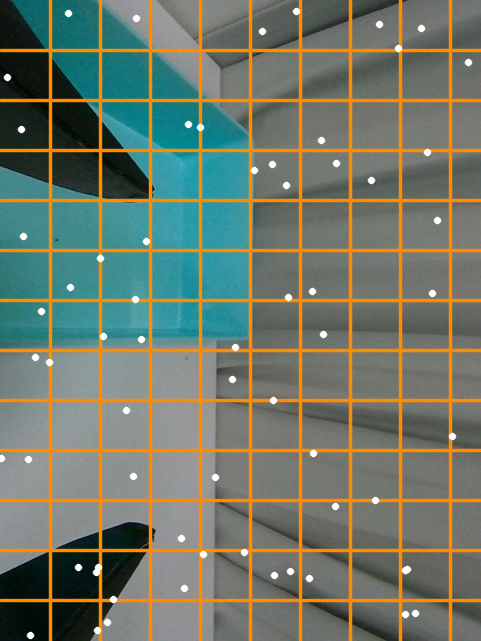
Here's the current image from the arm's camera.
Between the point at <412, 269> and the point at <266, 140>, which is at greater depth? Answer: The point at <266, 140>
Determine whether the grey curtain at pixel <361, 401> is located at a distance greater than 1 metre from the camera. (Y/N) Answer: N
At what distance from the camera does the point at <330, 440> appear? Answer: 0.471 metres
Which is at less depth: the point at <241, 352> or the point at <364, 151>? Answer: The point at <364, 151>
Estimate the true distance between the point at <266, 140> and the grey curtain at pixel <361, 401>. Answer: 0.365 metres
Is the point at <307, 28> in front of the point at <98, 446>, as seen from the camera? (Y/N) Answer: N
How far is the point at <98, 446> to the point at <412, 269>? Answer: 0.378 metres
